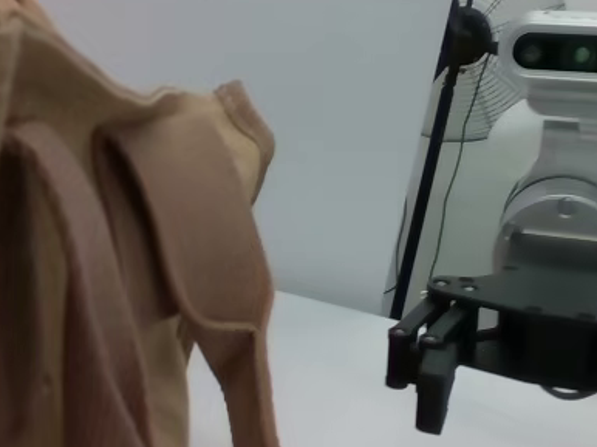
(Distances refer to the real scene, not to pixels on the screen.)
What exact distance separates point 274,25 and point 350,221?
184mm

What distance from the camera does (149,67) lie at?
0.820 meters

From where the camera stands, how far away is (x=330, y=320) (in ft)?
2.541

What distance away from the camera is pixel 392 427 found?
23.74 inches

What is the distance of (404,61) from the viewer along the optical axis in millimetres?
801

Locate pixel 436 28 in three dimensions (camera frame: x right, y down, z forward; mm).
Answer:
(118, -166, 794)

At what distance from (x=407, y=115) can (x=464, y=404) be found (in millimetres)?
265

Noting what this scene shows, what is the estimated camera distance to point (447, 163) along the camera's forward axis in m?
2.572

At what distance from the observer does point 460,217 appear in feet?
8.257

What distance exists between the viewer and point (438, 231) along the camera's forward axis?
8.474 ft

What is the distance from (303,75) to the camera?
808 millimetres

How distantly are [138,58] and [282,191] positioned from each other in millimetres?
171

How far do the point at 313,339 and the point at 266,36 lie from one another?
26.5 cm

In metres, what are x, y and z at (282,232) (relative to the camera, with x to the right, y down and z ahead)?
(-0.014, 0.008, 0.837)

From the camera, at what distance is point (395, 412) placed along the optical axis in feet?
2.061

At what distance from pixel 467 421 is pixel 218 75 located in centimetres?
36.4

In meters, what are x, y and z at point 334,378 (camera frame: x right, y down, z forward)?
(0.025, 0.107, 0.659)

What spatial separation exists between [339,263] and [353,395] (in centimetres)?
21.6
